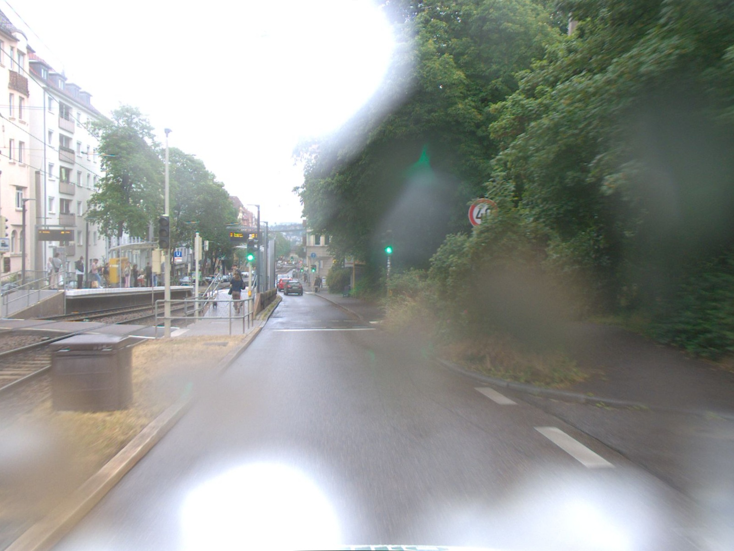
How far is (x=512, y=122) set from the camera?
13.6m

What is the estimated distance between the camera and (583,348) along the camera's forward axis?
12.1 m

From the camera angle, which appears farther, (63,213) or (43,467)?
(63,213)

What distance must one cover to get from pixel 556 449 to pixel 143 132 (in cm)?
6902

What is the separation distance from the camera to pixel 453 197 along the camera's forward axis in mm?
29180

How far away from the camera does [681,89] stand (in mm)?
8829

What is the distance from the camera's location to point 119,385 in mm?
8345

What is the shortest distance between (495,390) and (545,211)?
362 cm

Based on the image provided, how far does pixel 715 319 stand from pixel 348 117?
69.0ft

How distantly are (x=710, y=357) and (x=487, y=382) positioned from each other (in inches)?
124

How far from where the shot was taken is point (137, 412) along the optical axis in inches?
343

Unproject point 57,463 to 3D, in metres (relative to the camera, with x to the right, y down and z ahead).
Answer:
(-2.57, 1.48, 6.10)

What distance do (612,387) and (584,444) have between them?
8.49 ft

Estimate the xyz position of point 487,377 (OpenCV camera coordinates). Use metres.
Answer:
(1.86, 1.50, 11.48)

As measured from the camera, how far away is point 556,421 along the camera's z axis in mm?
8169

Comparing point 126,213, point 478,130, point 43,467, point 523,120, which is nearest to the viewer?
point 43,467

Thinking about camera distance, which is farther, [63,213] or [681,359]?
[63,213]

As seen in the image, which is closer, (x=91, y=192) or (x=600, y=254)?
(x=600, y=254)

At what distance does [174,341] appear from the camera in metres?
18.7

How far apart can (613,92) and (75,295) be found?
30869 mm

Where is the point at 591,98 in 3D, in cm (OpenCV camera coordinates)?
(261, -196, 864)

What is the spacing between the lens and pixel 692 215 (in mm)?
12668

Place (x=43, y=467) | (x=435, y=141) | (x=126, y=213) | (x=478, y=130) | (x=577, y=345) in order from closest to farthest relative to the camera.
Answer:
(x=43, y=467) < (x=577, y=345) < (x=435, y=141) < (x=478, y=130) < (x=126, y=213)
